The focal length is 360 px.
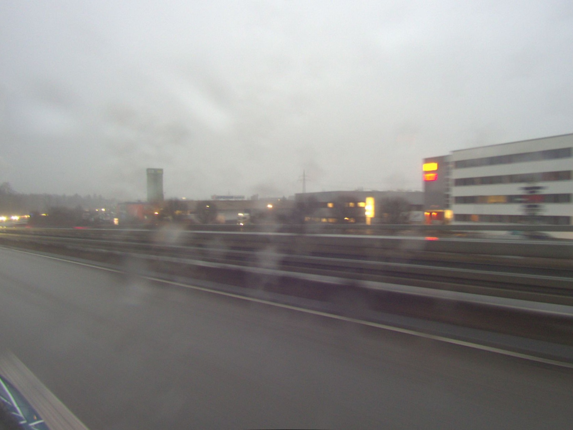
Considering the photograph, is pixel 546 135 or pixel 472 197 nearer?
pixel 546 135

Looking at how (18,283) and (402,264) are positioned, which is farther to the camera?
(18,283)

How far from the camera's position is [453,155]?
225ft

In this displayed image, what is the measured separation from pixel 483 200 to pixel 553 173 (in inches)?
451

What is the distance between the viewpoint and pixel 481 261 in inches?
217

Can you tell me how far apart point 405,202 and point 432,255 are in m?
46.9

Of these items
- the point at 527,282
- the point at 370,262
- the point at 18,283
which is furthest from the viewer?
the point at 18,283

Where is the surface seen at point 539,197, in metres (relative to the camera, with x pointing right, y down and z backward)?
(29.09, -1.89, -40.70)

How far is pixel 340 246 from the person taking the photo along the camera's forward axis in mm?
6833

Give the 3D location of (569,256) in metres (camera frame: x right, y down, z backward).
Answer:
(3.55, 0.50, -4.44)

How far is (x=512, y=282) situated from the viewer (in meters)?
4.75

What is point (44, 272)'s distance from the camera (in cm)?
1087

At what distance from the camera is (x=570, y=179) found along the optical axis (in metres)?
52.5

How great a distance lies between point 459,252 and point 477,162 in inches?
2663

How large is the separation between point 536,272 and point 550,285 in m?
0.51

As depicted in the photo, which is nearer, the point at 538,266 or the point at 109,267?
the point at 538,266

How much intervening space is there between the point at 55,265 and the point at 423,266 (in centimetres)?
1245

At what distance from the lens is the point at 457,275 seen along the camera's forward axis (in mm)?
5157

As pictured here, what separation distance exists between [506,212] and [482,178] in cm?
716

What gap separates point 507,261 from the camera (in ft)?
17.0

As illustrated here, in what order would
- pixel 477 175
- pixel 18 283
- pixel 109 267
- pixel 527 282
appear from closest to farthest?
1. pixel 527 282
2. pixel 18 283
3. pixel 109 267
4. pixel 477 175

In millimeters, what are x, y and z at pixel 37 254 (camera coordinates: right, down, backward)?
(-11846, 1812, -17159)

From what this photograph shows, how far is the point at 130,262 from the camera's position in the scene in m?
12.4
